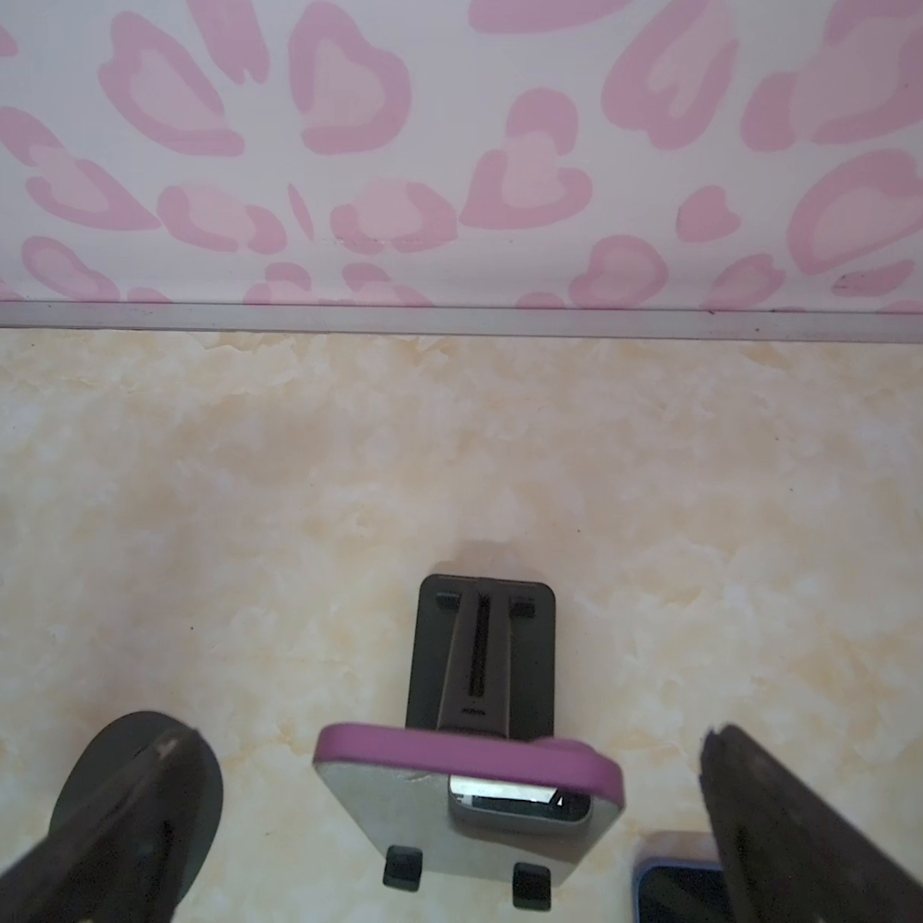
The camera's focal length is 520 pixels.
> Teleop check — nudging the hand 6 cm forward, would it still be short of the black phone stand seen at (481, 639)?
Yes.
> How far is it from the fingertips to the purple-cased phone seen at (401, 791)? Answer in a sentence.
The distance separating the purple-cased phone seen at (401, 791) from the fingertips is 3.8 cm.
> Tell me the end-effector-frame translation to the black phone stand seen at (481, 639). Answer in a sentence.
The fingertips will meet the black phone stand seen at (481, 639) after a gripper-frame move of 1.7 cm right, 7.6 cm down and 10.5 cm forward.
